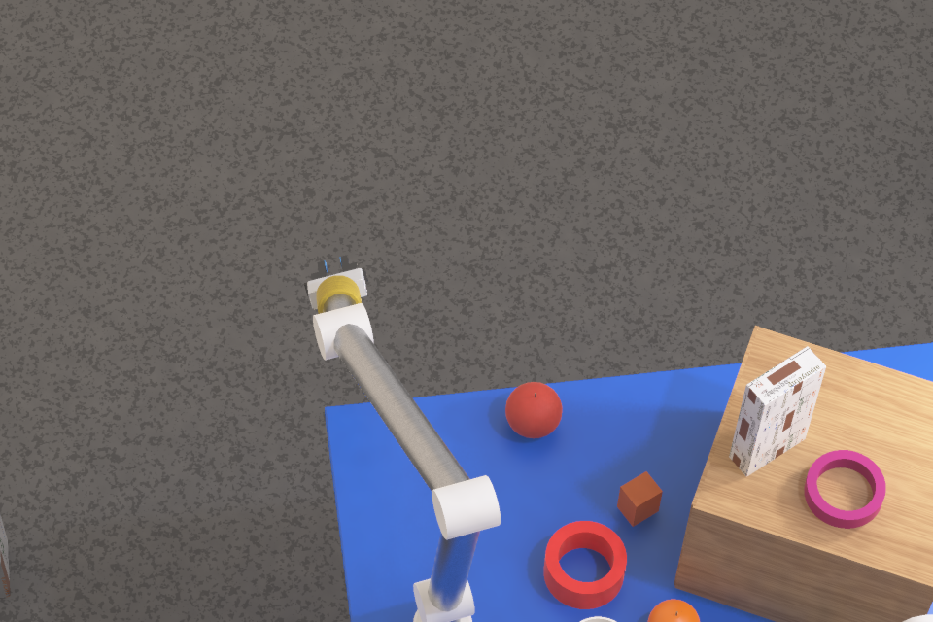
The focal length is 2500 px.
If I'm looking through this camera, how far away is the block at (639,499)?
3.43 metres
Pixel (757,604) closer than 6 metres to the lens? True or false?
True
camera-to-pixel (140,465) minus camera-to-pixel (508,501)?
0.92 metres
If I'm looking through this camera, how far away is pixel (466,589)?
3.26 metres
How far from the camera would you say the box at (777,411) is?
3.13 metres
So is pixel (782,351) further from the camera than 8 metres, would you say? True or false?
False
I need to know: is pixel (700,535) over 2 metres from the camera? True or false?
True
Find the distance between pixel (518,543) and the camera.
3.45 metres
